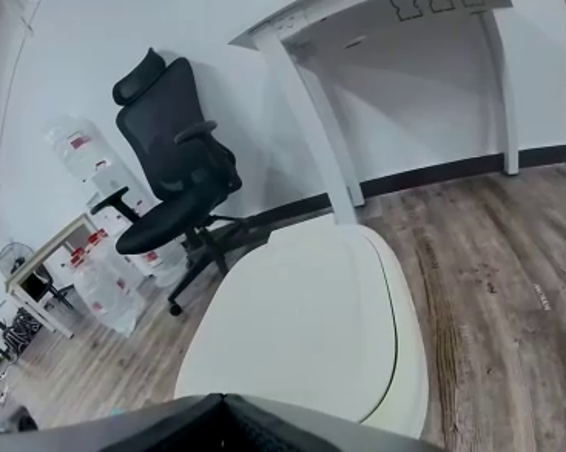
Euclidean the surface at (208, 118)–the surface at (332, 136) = 0.599 metres
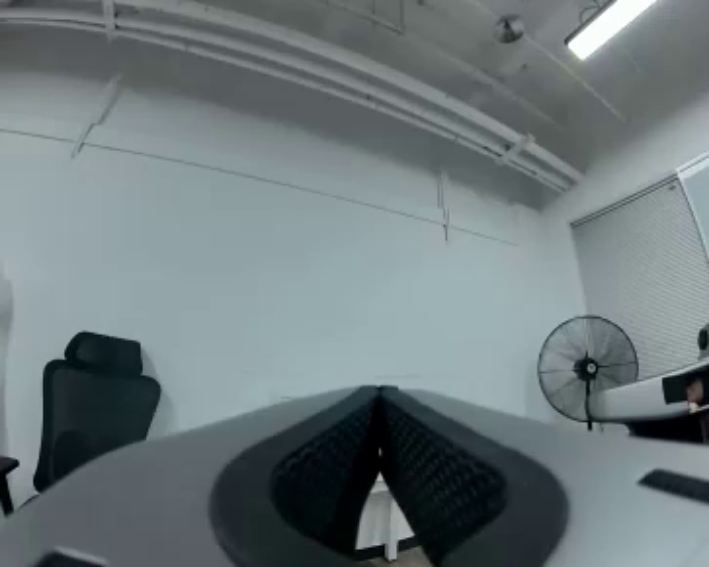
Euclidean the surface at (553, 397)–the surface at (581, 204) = 1.734 metres
